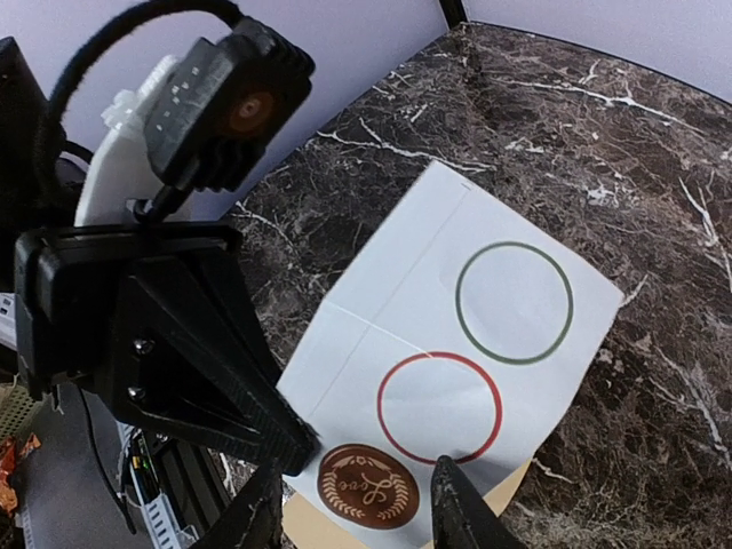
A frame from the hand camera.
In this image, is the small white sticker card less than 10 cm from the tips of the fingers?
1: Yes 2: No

1

